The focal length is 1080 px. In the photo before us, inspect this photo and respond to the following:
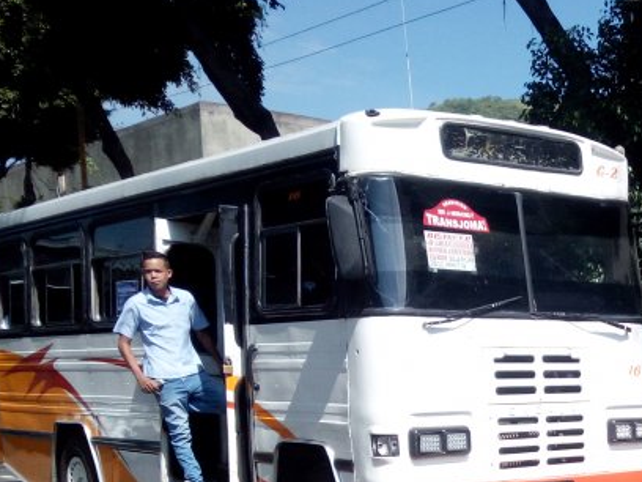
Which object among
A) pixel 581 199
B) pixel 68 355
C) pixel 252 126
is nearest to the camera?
pixel 581 199

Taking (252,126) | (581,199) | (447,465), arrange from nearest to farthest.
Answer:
(447,465) → (581,199) → (252,126)

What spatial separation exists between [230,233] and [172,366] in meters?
1.18

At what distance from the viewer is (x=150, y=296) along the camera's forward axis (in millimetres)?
8254

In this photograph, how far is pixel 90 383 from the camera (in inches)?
375

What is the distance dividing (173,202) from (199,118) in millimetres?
25795

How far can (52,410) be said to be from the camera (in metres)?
10.3

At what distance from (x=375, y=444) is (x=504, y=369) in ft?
3.37

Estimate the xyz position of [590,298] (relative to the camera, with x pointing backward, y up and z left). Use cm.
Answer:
(-744, -40, -188)

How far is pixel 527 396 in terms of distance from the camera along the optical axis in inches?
270

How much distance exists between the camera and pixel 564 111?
1185 cm

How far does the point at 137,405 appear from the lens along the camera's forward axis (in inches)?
346

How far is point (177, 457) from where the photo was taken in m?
8.19

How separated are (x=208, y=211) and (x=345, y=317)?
1.96 meters

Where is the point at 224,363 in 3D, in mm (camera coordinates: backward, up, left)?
(-7722, -878, 696)

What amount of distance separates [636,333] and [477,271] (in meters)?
1.47

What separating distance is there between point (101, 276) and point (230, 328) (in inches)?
85.9

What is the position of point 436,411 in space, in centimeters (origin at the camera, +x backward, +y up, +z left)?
(-645, -103, -70)

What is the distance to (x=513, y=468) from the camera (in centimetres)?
670

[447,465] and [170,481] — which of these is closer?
[447,465]

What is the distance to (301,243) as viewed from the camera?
7.20 meters

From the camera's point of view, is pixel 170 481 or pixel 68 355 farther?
pixel 68 355

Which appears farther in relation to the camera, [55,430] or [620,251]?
[55,430]
